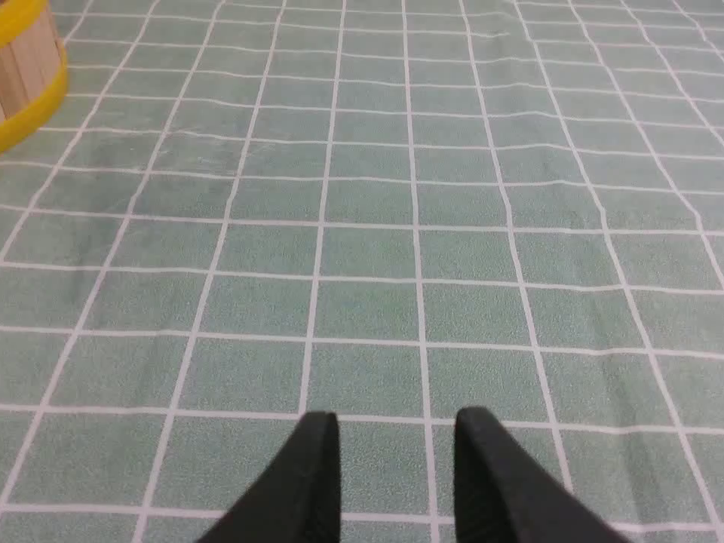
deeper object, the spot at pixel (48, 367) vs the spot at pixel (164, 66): the spot at pixel (164, 66)
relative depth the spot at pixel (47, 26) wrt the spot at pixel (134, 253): 8 cm
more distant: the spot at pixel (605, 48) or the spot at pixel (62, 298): the spot at pixel (605, 48)
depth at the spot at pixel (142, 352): 28 cm
